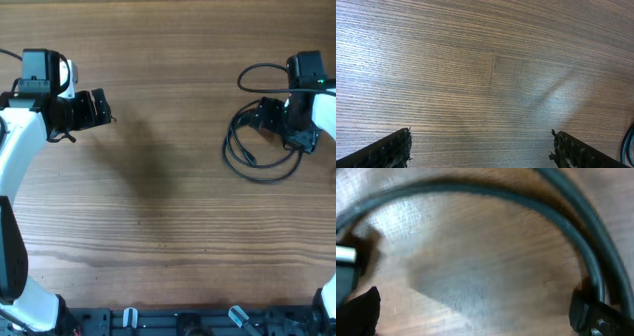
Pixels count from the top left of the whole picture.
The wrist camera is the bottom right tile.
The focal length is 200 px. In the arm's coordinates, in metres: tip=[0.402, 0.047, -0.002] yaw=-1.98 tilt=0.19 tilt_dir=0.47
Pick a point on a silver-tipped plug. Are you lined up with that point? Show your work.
Silver-tipped plug: pixel (337, 254)
Where the gripper would land: (480, 290)
Error right in the picture ≈ -0.070 m
Error up in the picture ≈ 0.019 m
Picture right, in the arm's axes = (cos(yaw), sin(yaw)) = (cos(-1.98), sin(-1.98)) = (-0.398, -0.917)
Picture up, in the arm's axes = (-sin(yaw), cos(yaw)) = (0.917, -0.398)
Move = error right * picture right + error up * picture up = -0.070 * (-0.398, -0.917) + 0.019 * (0.917, -0.398) = (0.045, 0.057) m
Target = tip + move = (0.402, 0.047) + (0.045, 0.057) = (0.447, 0.104) m
Length of the move = sqrt(0.045^2 + 0.057^2) = 0.073 m
Lined up (within 0.02 m)? 0.073 >= 0.02, so no
